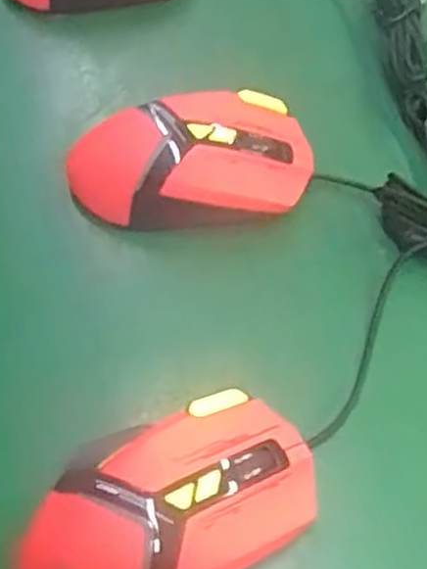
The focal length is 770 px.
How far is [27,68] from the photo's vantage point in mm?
455

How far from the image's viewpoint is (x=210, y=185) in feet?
1.208

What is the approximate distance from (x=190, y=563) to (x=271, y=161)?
0.191 m

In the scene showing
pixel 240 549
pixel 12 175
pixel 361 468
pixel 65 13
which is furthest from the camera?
pixel 65 13

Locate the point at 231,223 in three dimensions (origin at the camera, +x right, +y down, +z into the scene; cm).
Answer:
(0.9, -3.1, 39.3)

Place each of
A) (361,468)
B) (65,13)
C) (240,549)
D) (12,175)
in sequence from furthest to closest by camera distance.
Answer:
(65,13) → (12,175) → (361,468) → (240,549)

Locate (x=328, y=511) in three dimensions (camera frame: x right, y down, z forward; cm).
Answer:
(4.8, 9.4, 33.3)

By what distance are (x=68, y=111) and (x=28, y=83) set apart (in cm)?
4.0

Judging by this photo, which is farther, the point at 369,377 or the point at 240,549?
the point at 369,377

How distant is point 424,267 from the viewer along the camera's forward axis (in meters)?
0.374

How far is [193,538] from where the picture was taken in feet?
0.952

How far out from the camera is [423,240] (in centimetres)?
37.5

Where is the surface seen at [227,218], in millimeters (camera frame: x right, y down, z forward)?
(7, -33, 385)

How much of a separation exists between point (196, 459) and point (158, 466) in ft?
0.050

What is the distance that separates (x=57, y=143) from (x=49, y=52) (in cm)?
8.0

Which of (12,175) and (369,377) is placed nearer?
(369,377)

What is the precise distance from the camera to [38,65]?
454 millimetres

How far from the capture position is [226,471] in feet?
0.997

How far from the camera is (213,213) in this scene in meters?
0.380

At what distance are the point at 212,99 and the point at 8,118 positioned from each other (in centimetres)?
13.0

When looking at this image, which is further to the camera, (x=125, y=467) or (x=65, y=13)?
(x=65, y=13)

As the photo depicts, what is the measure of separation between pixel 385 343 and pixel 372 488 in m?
0.063

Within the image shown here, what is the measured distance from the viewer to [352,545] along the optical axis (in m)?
0.330
